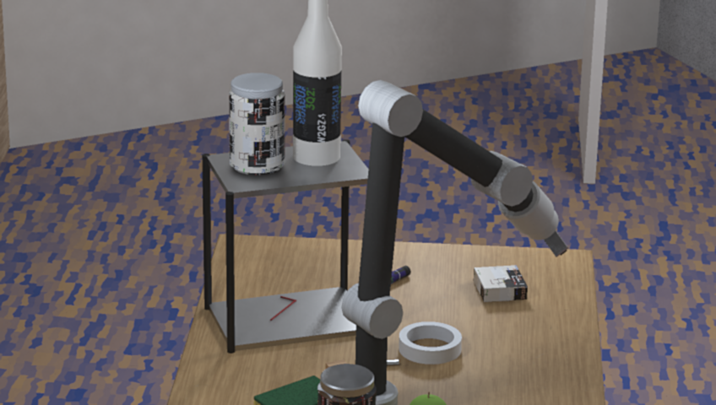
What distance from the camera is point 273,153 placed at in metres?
3.24

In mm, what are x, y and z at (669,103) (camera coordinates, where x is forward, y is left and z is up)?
(6346, -952, 304)

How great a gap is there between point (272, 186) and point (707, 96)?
3.43 metres

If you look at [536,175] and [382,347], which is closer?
[382,347]

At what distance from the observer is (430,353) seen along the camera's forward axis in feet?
10.71

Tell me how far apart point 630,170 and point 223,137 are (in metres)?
1.18

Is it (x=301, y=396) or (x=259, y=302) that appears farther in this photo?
(x=259, y=302)

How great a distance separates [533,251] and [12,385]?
152.1 cm

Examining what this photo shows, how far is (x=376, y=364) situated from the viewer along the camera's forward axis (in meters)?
3.08

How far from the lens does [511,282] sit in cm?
348.6

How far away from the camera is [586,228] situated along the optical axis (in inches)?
216.41

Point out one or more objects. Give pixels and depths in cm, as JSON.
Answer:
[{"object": "jar", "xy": [346, 386], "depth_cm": 293.4}]

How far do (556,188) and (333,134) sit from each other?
8.278ft

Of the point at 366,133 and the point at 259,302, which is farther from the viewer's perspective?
the point at 366,133

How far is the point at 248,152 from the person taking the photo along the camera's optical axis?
3.23 m

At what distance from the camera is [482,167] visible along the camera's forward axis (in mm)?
3025

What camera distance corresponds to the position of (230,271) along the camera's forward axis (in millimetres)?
3234

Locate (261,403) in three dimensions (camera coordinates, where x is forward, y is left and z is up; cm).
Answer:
(307.9, 14.4, -29.9)
